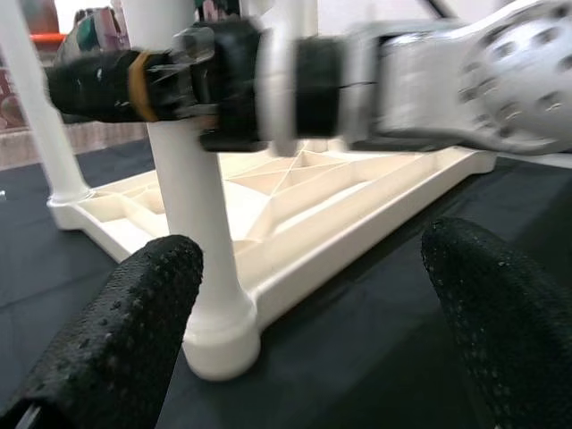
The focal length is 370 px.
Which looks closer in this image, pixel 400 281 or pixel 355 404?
pixel 355 404

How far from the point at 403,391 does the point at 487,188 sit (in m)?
0.361

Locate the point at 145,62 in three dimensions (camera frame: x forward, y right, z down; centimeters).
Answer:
(15.7, -6.2, -6.5)

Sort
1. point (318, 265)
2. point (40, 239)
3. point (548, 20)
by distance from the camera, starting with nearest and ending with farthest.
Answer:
1. point (548, 20)
2. point (318, 265)
3. point (40, 239)

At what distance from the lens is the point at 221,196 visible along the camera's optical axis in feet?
0.665

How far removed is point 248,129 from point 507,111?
0.103 m

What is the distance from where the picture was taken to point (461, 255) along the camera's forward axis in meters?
0.084

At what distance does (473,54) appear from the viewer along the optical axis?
0.132 meters

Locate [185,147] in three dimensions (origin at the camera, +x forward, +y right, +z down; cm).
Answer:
(18.6, -5.3, -3.3)

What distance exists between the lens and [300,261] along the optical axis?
28.7 centimetres

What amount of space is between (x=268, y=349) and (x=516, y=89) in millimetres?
212

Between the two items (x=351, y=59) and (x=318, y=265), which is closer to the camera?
(x=351, y=59)

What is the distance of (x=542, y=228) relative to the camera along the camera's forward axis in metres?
0.392

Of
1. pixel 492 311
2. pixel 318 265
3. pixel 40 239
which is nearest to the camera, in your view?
pixel 492 311

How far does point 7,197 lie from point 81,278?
1.143 ft

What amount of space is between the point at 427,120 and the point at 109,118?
0.474ft

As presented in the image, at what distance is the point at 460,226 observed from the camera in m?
0.091

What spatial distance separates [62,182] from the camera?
45.8 centimetres

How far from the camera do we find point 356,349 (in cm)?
25.0

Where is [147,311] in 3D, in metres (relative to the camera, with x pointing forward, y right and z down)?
(0.069, -0.027, 0.019)

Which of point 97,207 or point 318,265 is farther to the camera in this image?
point 97,207

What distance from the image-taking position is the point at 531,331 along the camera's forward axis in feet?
0.205
